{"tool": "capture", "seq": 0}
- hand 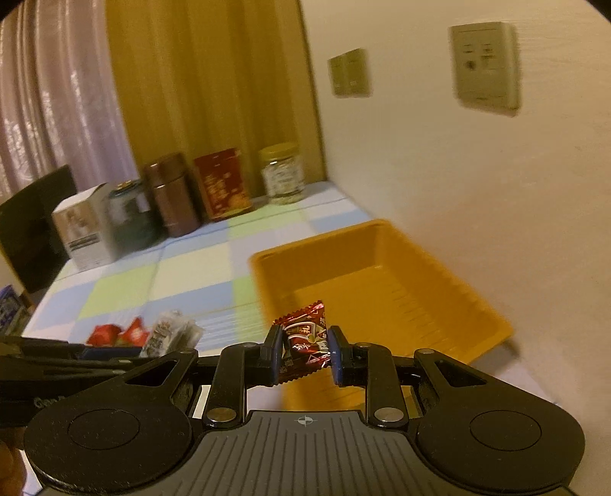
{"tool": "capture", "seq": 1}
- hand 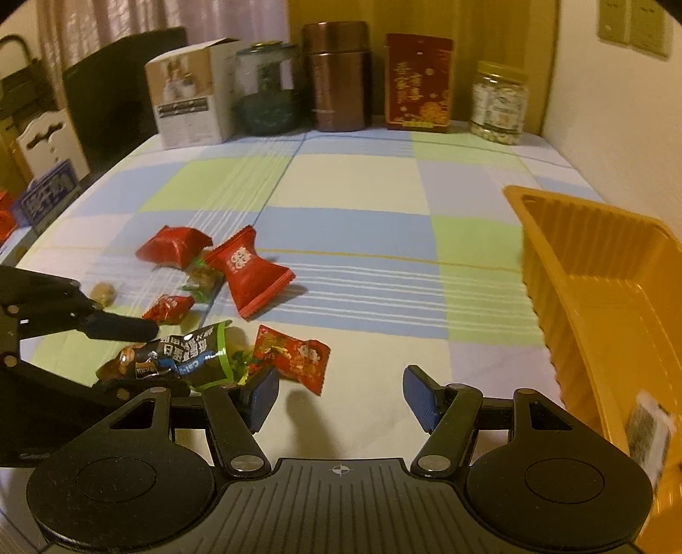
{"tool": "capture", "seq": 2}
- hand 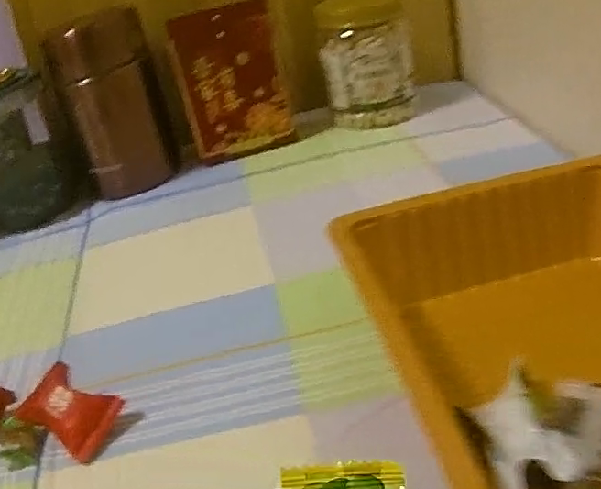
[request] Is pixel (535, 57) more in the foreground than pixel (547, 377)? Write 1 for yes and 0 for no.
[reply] 0
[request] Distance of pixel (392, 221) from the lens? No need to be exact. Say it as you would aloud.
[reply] Forty-three centimetres
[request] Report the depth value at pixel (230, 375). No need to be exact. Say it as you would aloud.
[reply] Forty-three centimetres
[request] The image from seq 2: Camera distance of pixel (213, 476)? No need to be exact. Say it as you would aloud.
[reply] Thirty-six centimetres
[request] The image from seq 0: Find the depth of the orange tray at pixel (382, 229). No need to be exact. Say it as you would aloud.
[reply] Forty-one centimetres
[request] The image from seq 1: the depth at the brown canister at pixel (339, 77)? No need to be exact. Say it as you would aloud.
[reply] Forty-one centimetres
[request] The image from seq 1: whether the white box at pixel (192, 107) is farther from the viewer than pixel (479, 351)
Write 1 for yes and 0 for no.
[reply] 1
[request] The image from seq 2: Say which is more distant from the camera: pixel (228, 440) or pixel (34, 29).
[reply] Pixel (34, 29)
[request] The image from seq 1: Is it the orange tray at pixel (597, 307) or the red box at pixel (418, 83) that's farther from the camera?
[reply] The red box
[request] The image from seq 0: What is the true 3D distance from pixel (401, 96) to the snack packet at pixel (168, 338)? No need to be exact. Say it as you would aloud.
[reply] Forty centimetres
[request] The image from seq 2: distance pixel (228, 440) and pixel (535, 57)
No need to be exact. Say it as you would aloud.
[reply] Forty-seven centimetres
